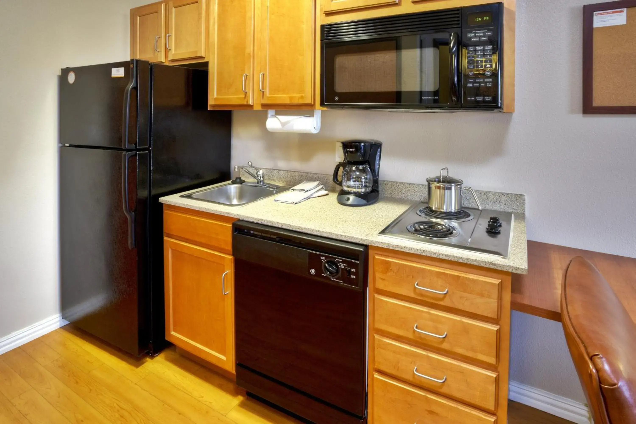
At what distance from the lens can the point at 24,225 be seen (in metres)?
2.16

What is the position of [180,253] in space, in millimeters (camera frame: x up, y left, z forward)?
(-206, 689, 1938)

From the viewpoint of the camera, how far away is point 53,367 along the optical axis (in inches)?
78.9

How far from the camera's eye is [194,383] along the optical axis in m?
1.91

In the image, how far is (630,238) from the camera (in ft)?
4.81

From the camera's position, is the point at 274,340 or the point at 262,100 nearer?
the point at 274,340

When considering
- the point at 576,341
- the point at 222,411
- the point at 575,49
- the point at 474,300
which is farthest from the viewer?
the point at 222,411

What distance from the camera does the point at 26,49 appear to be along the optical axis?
2.05 m

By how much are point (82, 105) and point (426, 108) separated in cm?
178

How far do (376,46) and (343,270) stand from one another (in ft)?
2.87

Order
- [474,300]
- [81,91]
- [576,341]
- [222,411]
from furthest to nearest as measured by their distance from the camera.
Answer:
1. [81,91]
2. [222,411]
3. [474,300]
4. [576,341]

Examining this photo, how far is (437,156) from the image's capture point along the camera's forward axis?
1.82 m

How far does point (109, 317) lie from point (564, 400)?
227cm

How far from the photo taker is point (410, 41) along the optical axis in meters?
1.43

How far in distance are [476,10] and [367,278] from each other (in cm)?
99

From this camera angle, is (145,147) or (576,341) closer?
(576,341)

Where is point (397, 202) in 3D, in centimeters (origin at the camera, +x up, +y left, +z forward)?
(4, -39, 188)

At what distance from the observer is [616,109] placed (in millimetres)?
1416

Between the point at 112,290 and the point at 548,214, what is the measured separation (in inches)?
84.9

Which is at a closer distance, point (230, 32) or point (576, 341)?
point (576, 341)

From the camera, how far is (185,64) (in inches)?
88.4

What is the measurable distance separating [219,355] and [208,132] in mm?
1243

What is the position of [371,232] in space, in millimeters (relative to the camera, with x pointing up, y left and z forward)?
(-76, -194, 1411)
